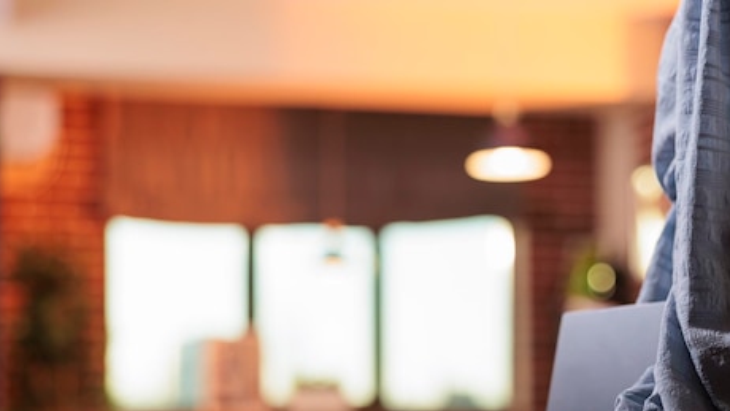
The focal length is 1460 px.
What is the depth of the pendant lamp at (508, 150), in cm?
587.9
